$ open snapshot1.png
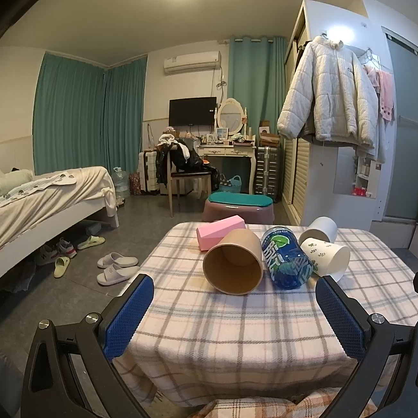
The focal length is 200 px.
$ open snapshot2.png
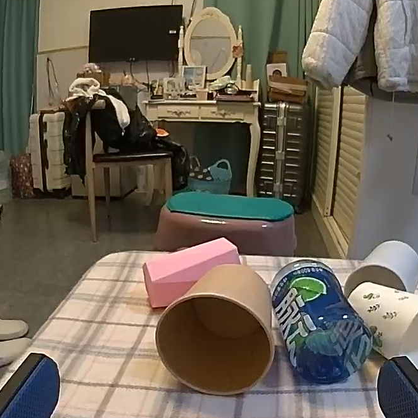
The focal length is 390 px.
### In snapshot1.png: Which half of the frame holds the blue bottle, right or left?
Right

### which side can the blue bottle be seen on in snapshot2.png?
Right

